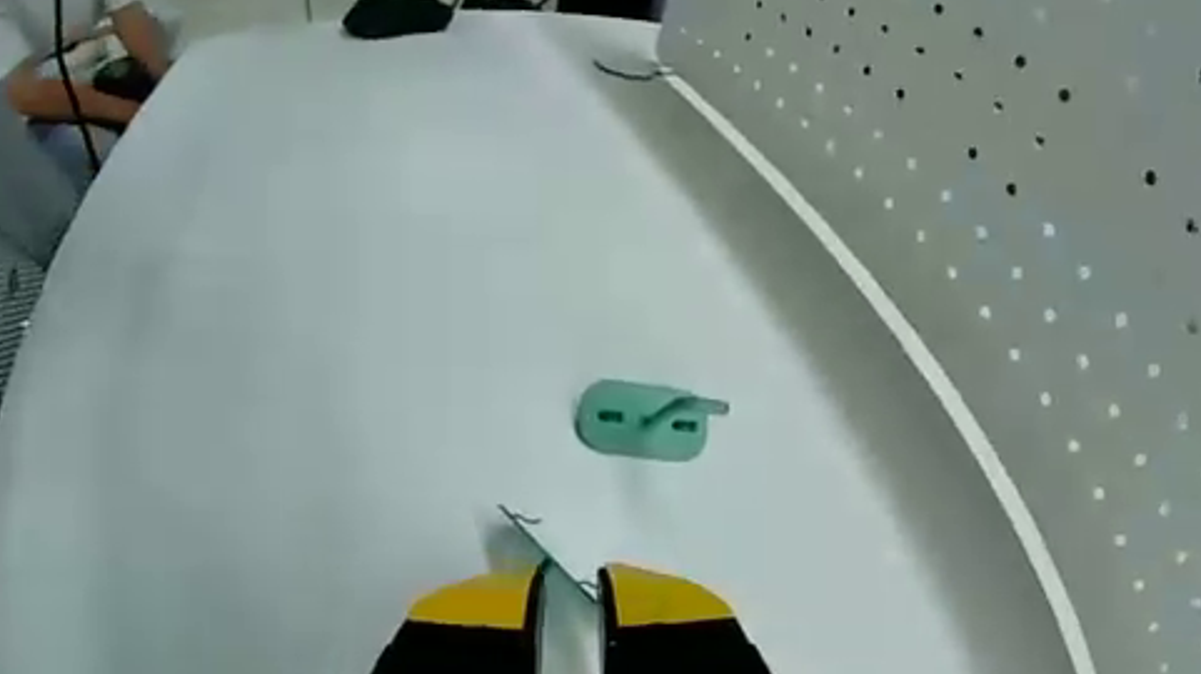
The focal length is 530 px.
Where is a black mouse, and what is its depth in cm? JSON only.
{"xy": [393, 13], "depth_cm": 38.3}
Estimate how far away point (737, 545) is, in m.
0.154
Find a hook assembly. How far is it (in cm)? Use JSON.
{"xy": [525, 537], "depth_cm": 14.6}
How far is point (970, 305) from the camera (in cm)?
19.5
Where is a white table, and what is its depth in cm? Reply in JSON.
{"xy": [313, 330], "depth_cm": 18.1}
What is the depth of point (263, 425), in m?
0.151
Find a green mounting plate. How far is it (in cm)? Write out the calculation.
Position in the image: (645, 420)
Opposite edges: (574, 413), (708, 428)
Size in pixels = sqrt((708 - 574)^2 + (428 - 413)^2) = 135 px
Actual size: about 4.6 cm
Distance = focal length * actual size / size in pixels = 530 * 4.6 / 135 = 18.1 cm
